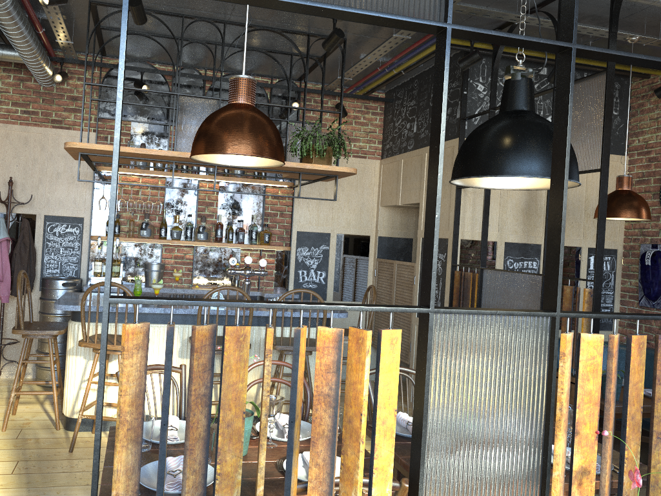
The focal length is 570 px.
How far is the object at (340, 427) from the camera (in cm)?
220.6
